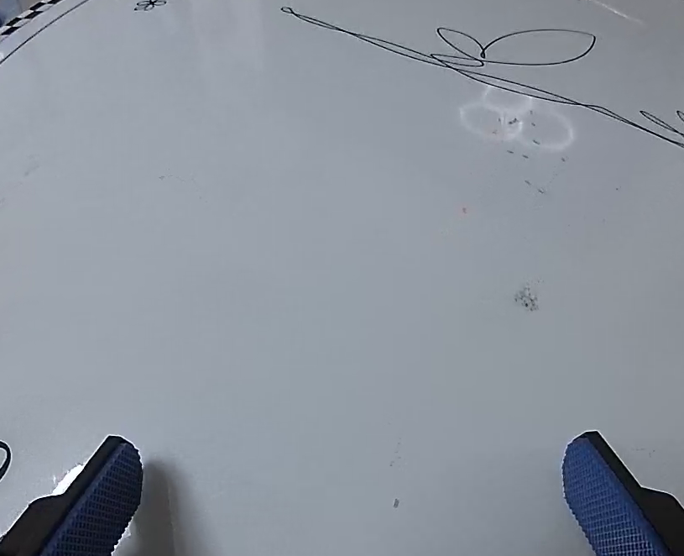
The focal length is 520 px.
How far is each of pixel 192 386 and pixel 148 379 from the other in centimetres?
1.3

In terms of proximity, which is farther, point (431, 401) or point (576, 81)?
point (576, 81)

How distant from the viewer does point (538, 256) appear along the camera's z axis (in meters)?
0.148

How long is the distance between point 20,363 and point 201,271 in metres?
0.062

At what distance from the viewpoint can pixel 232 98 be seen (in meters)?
0.204

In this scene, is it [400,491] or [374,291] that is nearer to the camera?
[400,491]

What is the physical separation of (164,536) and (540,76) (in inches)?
9.12

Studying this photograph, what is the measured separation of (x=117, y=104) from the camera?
0.208 meters

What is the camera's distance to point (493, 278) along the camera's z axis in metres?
0.144

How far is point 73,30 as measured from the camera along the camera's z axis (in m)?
0.272

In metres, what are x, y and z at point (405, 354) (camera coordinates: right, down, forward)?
(0.016, 0.019, 0.129)

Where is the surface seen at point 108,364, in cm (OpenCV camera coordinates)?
(-6.3, 2.2, 12.8)

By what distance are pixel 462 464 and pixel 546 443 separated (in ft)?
0.071

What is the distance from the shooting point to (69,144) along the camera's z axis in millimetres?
192

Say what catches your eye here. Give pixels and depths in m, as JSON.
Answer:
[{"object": "round white table", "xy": [320, 296], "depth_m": 0.141}]

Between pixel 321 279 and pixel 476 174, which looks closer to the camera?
pixel 321 279

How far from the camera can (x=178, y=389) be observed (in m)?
0.124

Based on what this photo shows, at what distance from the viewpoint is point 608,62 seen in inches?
9.08
